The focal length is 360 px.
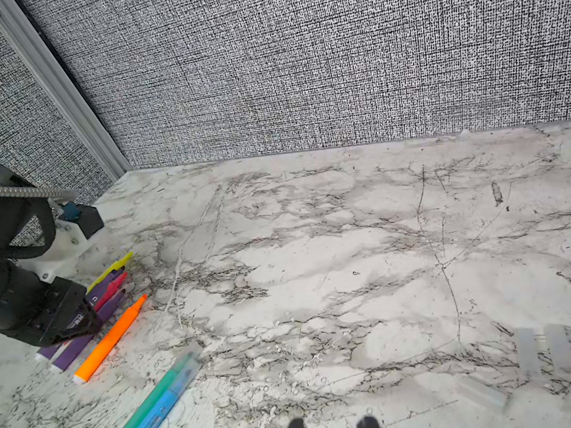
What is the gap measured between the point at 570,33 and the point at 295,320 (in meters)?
0.513

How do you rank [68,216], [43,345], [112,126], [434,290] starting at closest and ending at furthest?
[434,290] < [43,345] < [68,216] < [112,126]

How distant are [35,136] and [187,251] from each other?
496 millimetres

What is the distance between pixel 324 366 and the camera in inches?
13.47

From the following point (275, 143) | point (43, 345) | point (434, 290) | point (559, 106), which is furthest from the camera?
point (275, 143)

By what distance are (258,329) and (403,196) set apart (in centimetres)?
25.6

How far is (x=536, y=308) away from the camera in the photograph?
0.974 feet

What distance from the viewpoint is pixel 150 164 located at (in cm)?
94.4

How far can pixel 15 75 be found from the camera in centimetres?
82.2

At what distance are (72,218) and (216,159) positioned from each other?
42.6 cm

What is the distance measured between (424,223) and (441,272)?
80mm

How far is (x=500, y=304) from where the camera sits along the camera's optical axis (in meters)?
0.314

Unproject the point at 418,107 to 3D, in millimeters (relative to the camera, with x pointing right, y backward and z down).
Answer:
(228, -593, -168)

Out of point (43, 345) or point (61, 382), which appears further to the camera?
point (61, 382)

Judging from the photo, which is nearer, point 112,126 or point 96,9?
point 96,9

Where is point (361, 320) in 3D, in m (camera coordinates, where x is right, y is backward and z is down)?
(0.081, -0.364, 0.105)

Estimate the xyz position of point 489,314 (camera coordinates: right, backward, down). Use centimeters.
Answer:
(19.5, -31.2, 8.9)

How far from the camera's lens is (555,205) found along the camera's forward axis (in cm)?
37.4

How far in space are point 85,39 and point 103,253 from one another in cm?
43.3

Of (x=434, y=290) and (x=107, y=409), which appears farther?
(x=107, y=409)

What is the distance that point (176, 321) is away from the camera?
1.553 feet

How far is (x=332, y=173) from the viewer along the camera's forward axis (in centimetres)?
59.5

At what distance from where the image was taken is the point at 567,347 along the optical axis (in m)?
0.263
